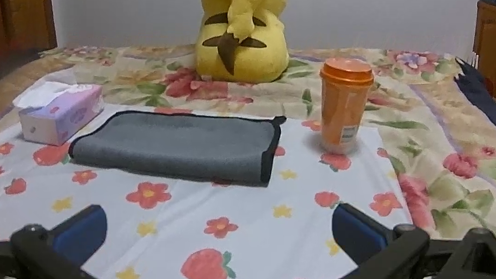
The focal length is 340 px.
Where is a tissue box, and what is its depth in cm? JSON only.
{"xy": [53, 122], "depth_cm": 51.5}
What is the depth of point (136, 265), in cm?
31.6
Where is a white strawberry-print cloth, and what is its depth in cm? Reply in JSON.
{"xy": [179, 239], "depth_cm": 35.2}
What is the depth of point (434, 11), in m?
1.53
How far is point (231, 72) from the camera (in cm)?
81.9
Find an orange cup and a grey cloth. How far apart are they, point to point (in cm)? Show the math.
Orange cup: pixel (346, 78), depth ≈ 45.5 cm
Grey cloth: pixel (177, 145), depth ≈ 50.3 cm
Offset across the image ≈ 25.9 cm
Depth offset = 50.3 - 45.5 = 4.8 cm
Total distance = √(offset across the image² + depth offset²) = √(25.9² + 4.8²) = 26.3 cm
